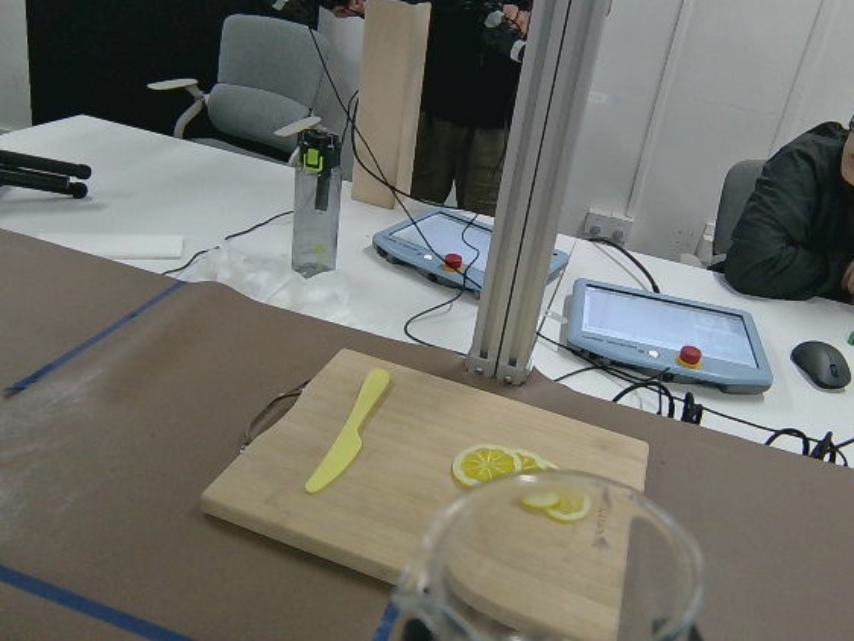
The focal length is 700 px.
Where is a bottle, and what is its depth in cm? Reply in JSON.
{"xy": [319, 146], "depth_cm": 101.3}
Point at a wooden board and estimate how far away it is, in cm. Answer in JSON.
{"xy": [366, 523], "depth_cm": 54.2}
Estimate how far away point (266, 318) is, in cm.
80.1
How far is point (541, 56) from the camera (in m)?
0.61
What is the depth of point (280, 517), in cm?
53.2
